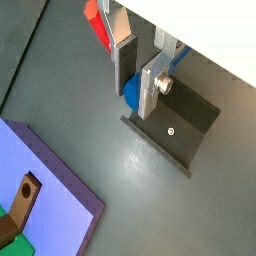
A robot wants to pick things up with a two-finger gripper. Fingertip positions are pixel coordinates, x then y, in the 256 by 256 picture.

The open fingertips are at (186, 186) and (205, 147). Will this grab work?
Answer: No

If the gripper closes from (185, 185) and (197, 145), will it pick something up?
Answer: No

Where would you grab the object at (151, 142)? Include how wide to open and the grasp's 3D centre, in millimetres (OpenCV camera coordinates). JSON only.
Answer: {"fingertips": [[150, 154], [159, 135]], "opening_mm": 29, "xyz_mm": [50, 20, 261]}

